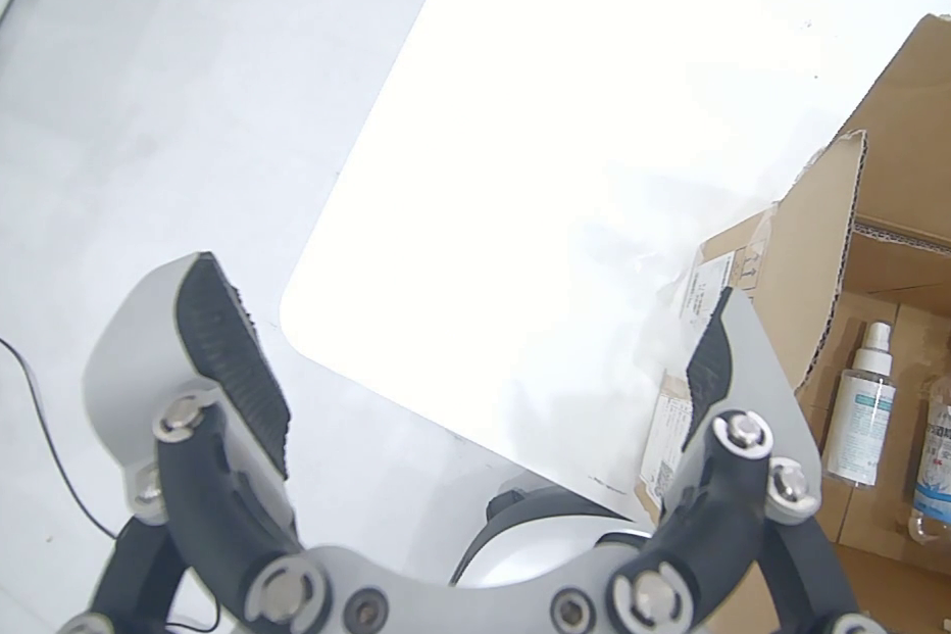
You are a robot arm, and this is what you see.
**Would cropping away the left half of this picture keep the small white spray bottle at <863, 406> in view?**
yes

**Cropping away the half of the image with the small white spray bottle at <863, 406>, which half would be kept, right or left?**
left

